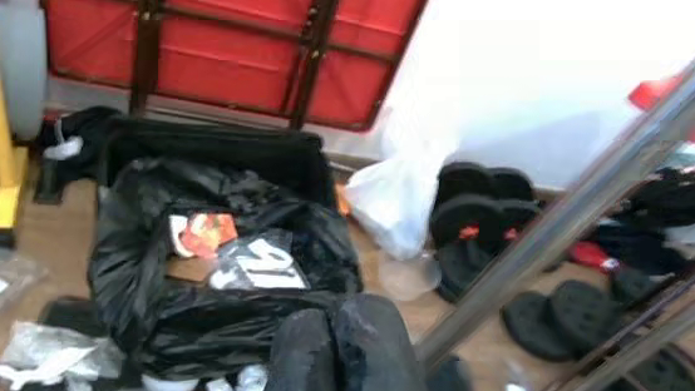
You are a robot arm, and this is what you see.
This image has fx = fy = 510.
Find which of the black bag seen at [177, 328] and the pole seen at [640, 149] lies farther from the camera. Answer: I think the black bag.
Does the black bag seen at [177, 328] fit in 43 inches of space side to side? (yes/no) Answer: Yes
